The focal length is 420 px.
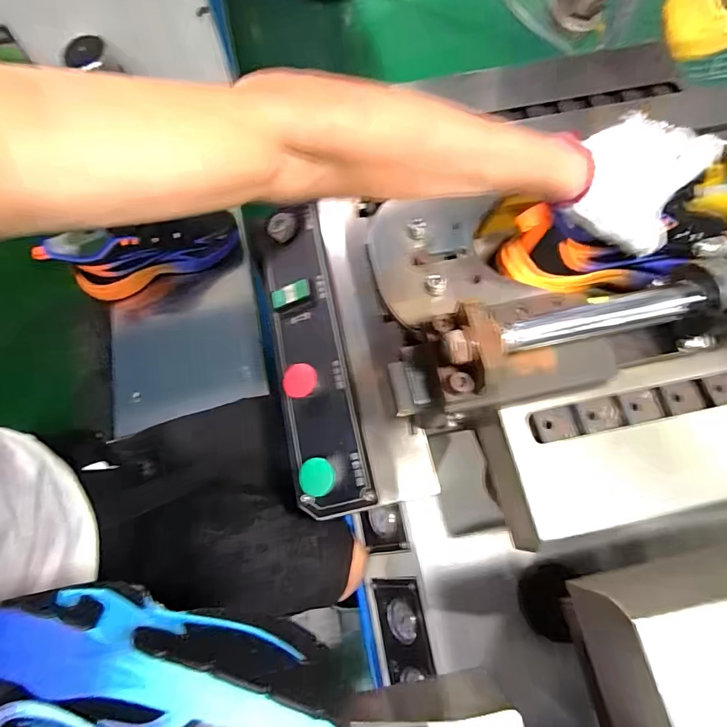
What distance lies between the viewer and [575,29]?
37.3 centimetres

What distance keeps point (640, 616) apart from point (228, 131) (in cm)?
35.1

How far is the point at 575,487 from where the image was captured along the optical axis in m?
0.35

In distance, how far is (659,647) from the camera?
0.22 m

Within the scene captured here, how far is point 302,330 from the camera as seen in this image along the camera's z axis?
61.8 centimetres

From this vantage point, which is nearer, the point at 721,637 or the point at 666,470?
the point at 721,637

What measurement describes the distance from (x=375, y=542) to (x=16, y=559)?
0.41 meters

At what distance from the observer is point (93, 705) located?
21.6cm

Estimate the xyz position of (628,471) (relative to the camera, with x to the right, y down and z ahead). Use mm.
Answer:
(224, 92, 355)

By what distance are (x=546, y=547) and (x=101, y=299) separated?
75.9 cm

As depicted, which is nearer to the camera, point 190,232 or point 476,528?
point 476,528

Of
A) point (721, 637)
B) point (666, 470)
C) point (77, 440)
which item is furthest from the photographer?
point (77, 440)

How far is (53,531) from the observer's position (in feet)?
1.36

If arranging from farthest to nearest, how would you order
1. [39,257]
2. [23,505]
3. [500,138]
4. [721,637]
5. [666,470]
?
[39,257]
[23,505]
[666,470]
[500,138]
[721,637]

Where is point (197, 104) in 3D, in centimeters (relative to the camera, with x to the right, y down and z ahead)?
(-8.9, -13.9, 22.6)

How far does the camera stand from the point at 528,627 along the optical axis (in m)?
0.51

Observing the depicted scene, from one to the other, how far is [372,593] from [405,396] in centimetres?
38.8

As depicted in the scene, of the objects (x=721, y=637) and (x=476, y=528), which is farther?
(x=476, y=528)

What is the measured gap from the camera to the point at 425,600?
524 mm

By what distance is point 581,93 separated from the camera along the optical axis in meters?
0.51

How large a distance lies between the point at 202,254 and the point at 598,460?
0.64 metres

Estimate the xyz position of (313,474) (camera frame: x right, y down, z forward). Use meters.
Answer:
(-0.054, 0.121, 0.456)

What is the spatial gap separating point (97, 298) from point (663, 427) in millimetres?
794
